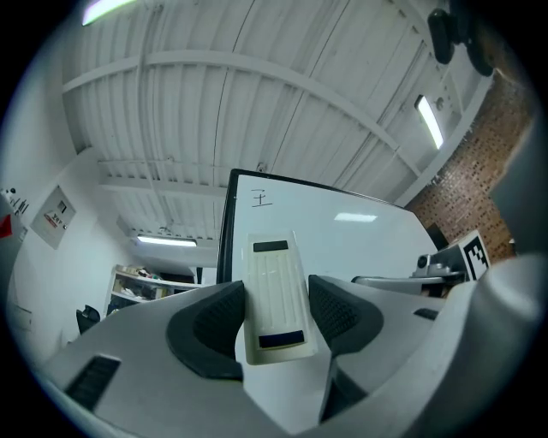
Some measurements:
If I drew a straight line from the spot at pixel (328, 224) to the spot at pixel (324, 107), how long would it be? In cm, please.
Looks like 151.5 cm.
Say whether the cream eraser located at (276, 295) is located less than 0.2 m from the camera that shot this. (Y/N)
Y
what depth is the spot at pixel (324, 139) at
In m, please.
I'd estimate 1.365 m.
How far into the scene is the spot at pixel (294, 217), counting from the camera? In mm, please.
Somewhere near 210 mm.
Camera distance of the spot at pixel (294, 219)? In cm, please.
About 20.9 cm from the camera.
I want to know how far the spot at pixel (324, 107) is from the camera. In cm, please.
Looks like 105.8 cm.
